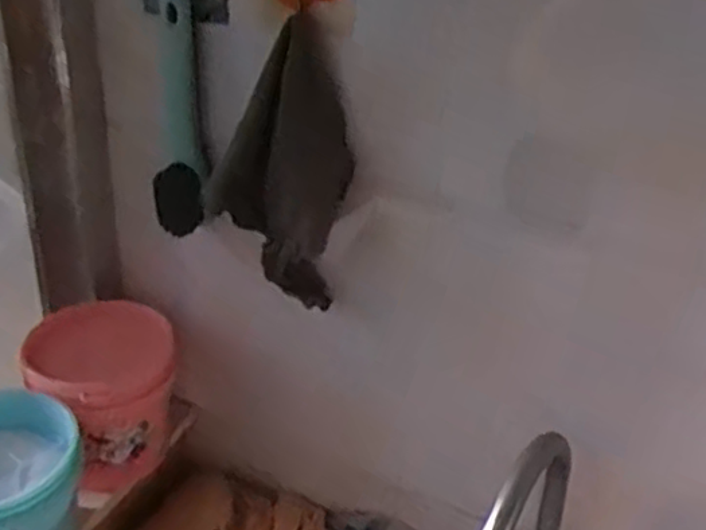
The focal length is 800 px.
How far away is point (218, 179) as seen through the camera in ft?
1.928

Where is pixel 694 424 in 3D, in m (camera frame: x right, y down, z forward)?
(0.248, 0.116, 0.581)

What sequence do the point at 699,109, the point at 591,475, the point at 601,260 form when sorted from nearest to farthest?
the point at 699,109
the point at 601,260
the point at 591,475

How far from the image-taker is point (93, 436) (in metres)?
0.646

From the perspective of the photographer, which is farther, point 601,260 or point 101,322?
point 101,322

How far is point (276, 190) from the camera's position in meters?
0.584

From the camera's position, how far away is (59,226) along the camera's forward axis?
71.4 centimetres

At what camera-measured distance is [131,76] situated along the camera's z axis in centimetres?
69.2

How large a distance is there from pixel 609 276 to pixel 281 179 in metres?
0.242

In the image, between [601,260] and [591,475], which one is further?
[591,475]

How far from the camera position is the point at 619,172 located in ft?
1.721

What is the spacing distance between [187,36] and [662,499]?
0.501 m

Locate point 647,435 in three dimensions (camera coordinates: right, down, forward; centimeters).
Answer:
(21.8, 12.6, 59.2)

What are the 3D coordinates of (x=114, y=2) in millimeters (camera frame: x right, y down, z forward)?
(-198, -219, 665)

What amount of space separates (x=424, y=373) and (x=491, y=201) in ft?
0.698

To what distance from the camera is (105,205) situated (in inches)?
28.68

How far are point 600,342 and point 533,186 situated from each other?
0.128 metres

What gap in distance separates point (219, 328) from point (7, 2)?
37.5 cm

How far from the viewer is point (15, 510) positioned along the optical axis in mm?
547

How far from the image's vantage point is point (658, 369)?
57.5 cm

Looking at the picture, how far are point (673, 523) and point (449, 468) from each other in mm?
207

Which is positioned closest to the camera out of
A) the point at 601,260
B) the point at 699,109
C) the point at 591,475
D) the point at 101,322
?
the point at 699,109

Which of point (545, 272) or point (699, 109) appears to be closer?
point (699, 109)
